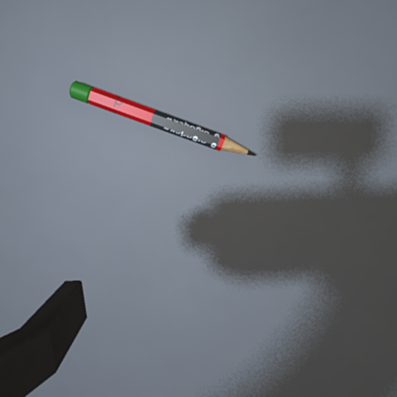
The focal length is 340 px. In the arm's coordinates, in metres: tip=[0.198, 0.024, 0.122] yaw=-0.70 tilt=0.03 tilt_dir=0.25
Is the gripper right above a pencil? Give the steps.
Pencil: pixel (155, 118)
Going straight down, the gripper lands at: (218, 199)
Error right in the picture: about -0.038 m
Error up in the picture: about 0.056 m
Picture right, in the arm's axes = (cos(yaw), sin(yaw)) = (cos(-0.70), sin(-0.70)) = (0.765, -0.644)
Picture up, in the arm's axes = (-sin(yaw), cos(yaw)) = (0.644, 0.765)
Move = error right * picture right + error up * picture up = -0.038 * (0.765, -0.644) + 0.056 * (0.644, 0.765) = (0.007, 0.067) m
Target = tip + move = (0.198, 0.024) + (0.007, 0.067) = (0.205, 0.091) m
Distance to move = sqrt(0.007^2 + 0.067^2) = 0.067 m
Lined up (within 0.02 m)? 0.067 >= 0.02, so no
